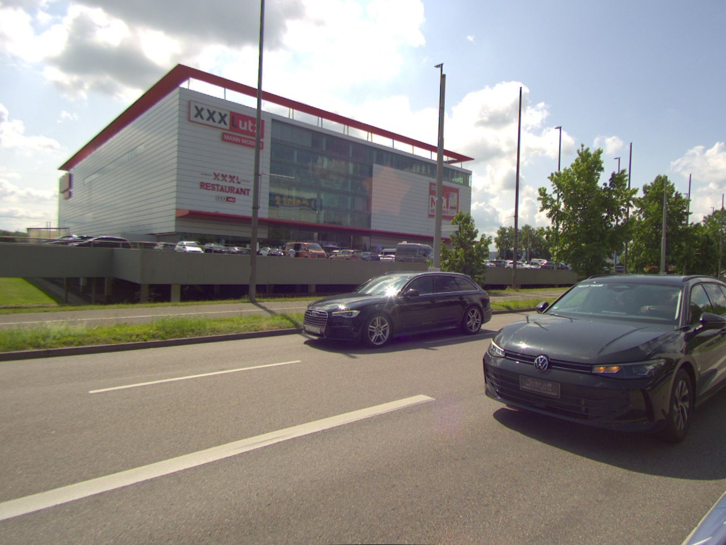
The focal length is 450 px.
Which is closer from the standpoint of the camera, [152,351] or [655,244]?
[152,351]

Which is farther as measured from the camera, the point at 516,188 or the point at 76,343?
the point at 516,188

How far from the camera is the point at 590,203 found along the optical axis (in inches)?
1250

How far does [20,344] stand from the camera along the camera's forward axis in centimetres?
787

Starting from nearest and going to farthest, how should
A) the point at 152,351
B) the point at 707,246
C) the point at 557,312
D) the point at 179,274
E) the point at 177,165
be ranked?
the point at 557,312 < the point at 152,351 < the point at 179,274 < the point at 707,246 < the point at 177,165

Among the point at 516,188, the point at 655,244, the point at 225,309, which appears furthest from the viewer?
the point at 655,244

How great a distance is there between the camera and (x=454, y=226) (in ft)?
64.6

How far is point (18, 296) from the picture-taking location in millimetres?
31003

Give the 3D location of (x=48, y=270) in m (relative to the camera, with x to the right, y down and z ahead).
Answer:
(-13.15, -0.09, 19.40)

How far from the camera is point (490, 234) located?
2394 centimetres

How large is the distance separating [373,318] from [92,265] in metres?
17.0

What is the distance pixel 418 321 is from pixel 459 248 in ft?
48.7

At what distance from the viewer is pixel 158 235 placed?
77.1 meters

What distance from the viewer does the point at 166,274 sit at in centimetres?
1828

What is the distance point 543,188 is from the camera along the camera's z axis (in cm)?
3366

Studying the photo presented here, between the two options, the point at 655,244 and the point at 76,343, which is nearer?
the point at 76,343

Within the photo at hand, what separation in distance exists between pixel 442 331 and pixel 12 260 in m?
17.9

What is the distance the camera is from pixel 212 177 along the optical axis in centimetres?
7300

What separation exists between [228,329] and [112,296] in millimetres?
28660

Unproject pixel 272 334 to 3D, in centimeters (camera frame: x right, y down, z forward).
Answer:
(-204, 135, 1024)

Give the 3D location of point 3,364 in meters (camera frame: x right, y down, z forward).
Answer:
(-5.42, 1.35, 7.06)

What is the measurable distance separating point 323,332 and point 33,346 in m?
4.93

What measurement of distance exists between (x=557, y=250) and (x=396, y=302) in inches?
1148
